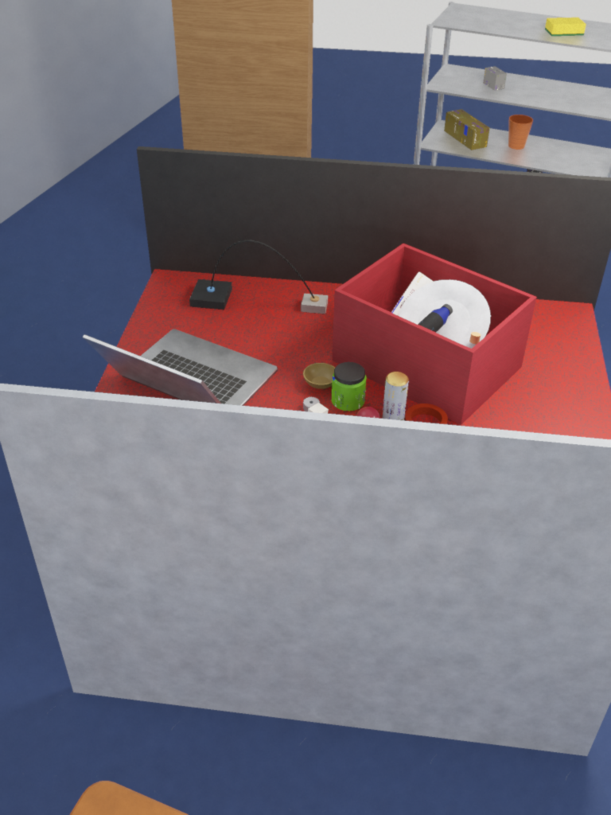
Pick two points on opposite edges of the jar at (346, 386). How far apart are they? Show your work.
Actual span ≈ 8.1 cm
Edge pixels: (332, 386), (365, 386)
Span in pixels = 365 − 332 = 33 px
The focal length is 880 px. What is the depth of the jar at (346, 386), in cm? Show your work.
Depth = focal length × actual span / span in pixels = 880 × 8.1 / 33 = 216.0 cm
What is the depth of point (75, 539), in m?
1.90
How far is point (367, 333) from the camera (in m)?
2.20
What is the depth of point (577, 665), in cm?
196.3
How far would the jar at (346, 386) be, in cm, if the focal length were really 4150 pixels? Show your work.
Depth = focal length × actual span / span in pixels = 4150 × 8.1 / 33 = 1018.6 cm
